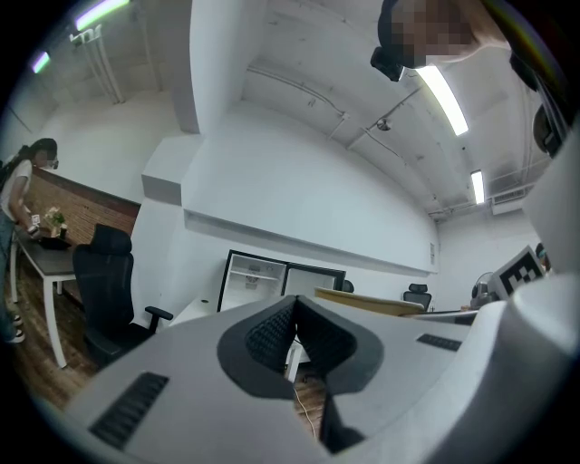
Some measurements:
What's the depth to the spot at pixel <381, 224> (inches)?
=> Approximately 73.2 inches
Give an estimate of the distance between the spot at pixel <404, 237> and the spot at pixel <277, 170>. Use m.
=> Approximately 2.444 metres
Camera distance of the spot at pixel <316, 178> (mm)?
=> Approximately 1525 millimetres
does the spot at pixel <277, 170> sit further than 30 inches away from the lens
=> Yes
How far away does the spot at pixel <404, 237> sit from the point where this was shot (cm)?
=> Approximately 208.5 centimetres
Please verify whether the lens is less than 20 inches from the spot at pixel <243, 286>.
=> No
